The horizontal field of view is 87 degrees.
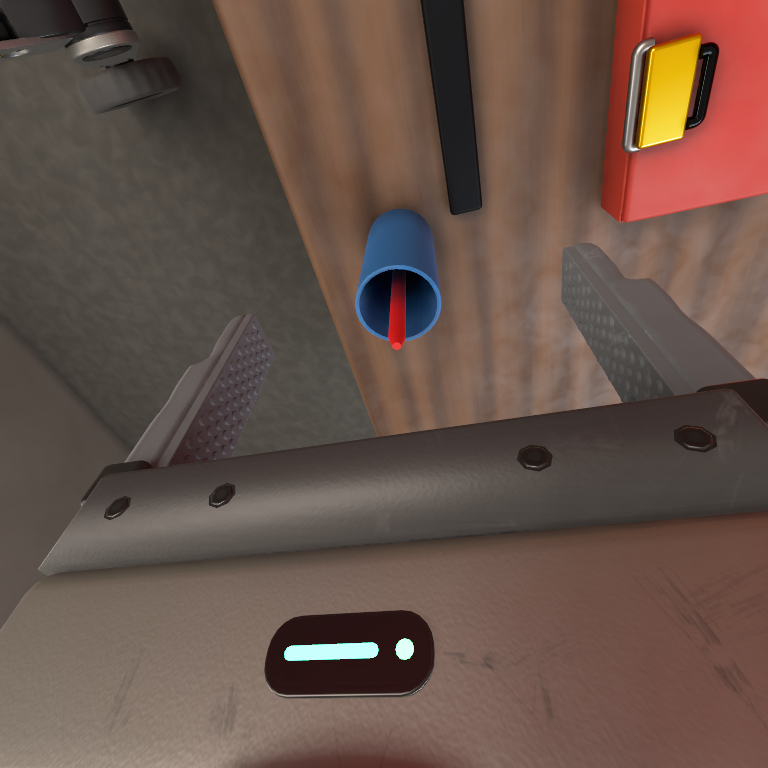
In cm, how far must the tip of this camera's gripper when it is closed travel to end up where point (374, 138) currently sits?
27.6

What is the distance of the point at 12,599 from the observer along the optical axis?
4.348 ft

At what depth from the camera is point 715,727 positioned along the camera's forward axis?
0.033 meters

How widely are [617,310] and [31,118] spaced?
1.491 m

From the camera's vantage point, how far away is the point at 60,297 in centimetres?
136.9

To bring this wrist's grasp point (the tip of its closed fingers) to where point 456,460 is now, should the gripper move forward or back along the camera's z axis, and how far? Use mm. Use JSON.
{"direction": "back", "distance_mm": 88}

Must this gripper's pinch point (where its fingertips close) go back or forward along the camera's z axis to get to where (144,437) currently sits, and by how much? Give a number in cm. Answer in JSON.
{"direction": "back", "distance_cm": 4.1}

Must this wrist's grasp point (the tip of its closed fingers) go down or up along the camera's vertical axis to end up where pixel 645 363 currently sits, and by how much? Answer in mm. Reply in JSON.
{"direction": "down", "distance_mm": 24}

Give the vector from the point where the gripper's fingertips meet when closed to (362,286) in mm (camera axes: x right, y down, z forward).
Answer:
(-23, -44, 151)

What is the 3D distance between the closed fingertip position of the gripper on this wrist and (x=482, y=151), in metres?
0.282

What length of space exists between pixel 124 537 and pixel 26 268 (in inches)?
67.29

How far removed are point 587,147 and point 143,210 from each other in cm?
123.2

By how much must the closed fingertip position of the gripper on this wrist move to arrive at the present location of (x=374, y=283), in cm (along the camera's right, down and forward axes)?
(-1.6, -6.6, 23.3)

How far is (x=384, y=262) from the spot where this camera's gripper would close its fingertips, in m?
0.161

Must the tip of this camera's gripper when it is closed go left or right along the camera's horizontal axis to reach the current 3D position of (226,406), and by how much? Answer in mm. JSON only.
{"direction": "left", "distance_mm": 56}

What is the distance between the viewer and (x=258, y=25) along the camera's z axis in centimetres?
30.9

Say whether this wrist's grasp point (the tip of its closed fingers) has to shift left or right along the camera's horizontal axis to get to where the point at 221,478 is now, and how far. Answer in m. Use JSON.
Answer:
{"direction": "left", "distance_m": 0.036}

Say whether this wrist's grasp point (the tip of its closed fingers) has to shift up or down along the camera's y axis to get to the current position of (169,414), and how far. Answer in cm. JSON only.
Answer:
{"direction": "down", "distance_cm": 3.7}

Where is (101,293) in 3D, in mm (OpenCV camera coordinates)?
(-942, -302, 1352)

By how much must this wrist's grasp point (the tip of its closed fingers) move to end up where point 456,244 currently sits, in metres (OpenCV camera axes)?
(0.066, -0.112, 0.260)
